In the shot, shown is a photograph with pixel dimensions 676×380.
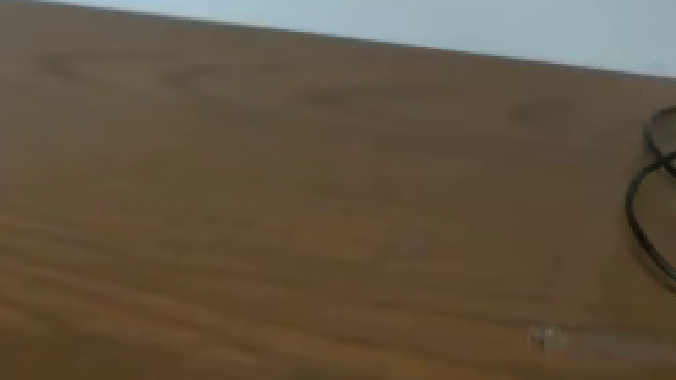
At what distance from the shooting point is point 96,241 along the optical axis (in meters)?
0.404

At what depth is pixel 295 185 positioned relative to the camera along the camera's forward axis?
1.463 ft

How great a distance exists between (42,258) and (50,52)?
0.245 meters

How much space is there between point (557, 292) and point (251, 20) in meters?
0.375

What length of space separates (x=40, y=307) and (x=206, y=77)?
23.8 centimetres

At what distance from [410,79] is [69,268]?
0.275 metres

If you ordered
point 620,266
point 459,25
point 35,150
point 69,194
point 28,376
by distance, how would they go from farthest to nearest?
point 459,25 → point 35,150 → point 69,194 → point 620,266 → point 28,376

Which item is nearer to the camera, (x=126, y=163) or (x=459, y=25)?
(x=126, y=163)

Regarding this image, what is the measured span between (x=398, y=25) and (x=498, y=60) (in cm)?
8.4

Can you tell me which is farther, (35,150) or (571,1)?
(571,1)

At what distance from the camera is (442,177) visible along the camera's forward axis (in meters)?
0.455

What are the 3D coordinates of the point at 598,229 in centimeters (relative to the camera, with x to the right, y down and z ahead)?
(14.0, 2.1, 41.4)

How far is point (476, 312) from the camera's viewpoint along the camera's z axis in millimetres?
360

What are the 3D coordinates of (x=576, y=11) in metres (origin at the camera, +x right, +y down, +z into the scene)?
(0.179, -0.134, 0.577)

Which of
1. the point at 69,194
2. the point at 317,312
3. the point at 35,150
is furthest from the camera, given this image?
the point at 35,150

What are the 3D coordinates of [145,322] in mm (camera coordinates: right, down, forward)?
(-82, 57, 355)

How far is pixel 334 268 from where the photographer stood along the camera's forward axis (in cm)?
38.6

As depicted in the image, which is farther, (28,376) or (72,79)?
(72,79)

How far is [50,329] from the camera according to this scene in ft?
1.151

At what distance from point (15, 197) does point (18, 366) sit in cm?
12.7

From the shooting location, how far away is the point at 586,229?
41.4cm

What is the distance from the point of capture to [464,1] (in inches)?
23.43

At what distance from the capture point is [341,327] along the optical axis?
35.3cm
